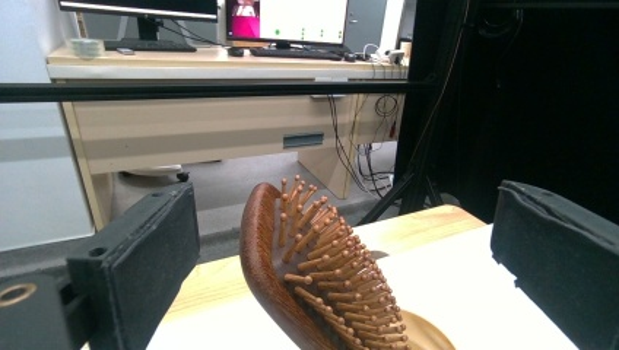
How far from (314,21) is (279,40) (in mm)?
204

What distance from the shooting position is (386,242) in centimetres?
48.5

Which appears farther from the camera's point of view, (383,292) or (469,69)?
(469,69)

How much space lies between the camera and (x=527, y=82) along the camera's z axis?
1174 millimetres

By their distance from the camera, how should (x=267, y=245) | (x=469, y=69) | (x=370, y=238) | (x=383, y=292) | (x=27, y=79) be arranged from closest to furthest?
1. (x=267, y=245)
2. (x=383, y=292)
3. (x=370, y=238)
4. (x=27, y=79)
5. (x=469, y=69)

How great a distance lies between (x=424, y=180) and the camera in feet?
4.748

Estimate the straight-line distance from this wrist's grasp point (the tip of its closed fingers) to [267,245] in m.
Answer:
0.034

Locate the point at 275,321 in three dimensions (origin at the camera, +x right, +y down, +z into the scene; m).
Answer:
(-0.013, 0.055, 0.118)

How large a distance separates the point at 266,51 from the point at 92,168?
0.870m

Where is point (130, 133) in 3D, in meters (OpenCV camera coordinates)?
(-0.681, -0.157, 1.194)

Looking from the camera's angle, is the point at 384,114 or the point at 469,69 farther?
the point at 384,114

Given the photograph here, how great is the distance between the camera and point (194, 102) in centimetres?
123.8

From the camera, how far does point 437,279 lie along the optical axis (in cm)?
40.5

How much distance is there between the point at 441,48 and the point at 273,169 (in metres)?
1.211

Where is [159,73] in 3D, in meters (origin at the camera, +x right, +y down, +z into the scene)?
(-0.519, -0.349, 1.087)

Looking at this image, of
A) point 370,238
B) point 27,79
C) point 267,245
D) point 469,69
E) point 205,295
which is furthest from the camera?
point 469,69

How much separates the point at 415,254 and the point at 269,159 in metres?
1.817

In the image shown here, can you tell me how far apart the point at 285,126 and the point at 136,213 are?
1401mm

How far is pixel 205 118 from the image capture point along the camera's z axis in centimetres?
128.7

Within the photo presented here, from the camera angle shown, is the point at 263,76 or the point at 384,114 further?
the point at 384,114

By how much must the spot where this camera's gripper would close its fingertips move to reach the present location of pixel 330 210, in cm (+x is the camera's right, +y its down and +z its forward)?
(0.0, 1.0, 3.9)

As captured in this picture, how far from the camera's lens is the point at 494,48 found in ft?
4.074

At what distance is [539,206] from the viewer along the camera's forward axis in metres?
0.078

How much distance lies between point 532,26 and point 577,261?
55.00 inches

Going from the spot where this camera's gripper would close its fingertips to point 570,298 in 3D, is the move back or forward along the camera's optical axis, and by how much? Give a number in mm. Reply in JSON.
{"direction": "back", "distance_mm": 44}

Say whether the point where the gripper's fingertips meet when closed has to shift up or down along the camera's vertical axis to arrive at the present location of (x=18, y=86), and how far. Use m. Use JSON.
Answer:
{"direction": "up", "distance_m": 0.213}

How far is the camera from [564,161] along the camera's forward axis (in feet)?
3.644
